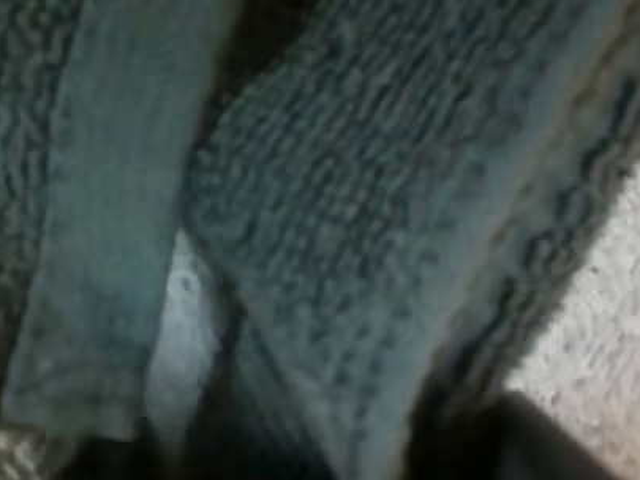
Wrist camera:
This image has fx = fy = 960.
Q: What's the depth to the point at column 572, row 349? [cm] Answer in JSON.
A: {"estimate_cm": 13.3}
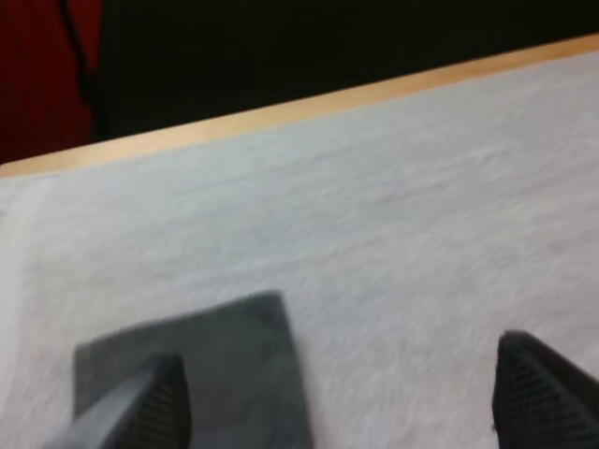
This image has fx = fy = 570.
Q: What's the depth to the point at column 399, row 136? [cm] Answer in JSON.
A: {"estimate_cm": 51.7}
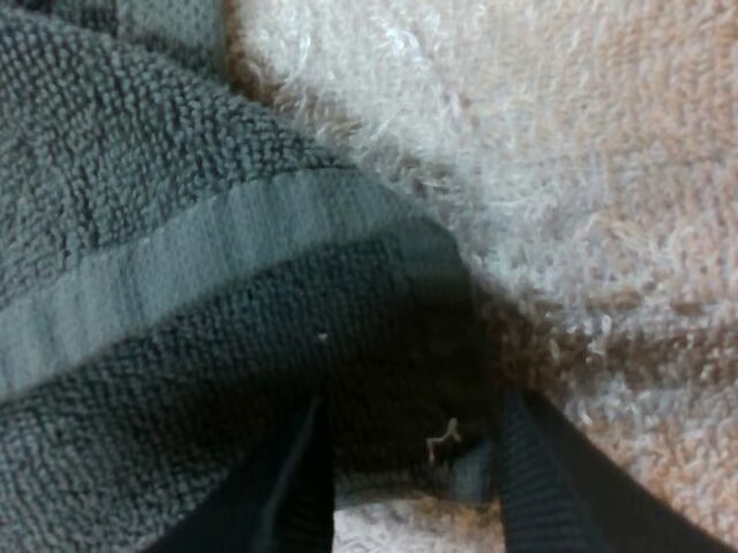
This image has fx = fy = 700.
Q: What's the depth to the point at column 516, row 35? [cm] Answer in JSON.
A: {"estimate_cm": 12.3}
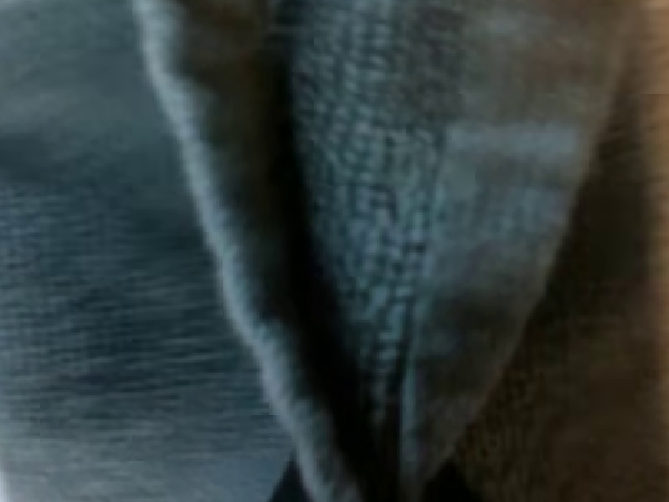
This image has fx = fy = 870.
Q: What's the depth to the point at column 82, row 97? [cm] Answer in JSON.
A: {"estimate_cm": 14.8}
